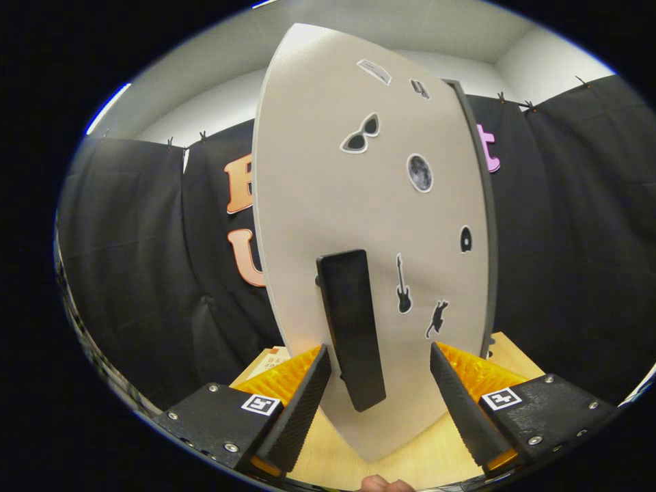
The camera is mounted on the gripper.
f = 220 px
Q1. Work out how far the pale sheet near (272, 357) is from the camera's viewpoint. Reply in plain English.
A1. Along the camera's viewing axis, the pale sheet near (272, 357) is 69.3 centimeters out.

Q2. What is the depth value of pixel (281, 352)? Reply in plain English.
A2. The camera sees pixel (281, 352) at a depth of 72.1 centimeters.

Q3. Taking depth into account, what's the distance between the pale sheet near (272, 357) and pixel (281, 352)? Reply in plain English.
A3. The pale sheet near (272, 357) and pixel (281, 352) sit about 4.2 centimeters from each other.

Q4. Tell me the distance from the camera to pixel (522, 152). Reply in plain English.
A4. The image puts pixel (522, 152) at a depth of 61.4 centimeters.

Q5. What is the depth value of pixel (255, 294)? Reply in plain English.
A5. From the viewpoint of this photo, pixel (255, 294) is 95.9 centimeters away.

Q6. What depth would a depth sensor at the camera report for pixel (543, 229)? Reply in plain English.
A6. Judging by eye, pixel (543, 229) is 61.7 centimeters from the camera.

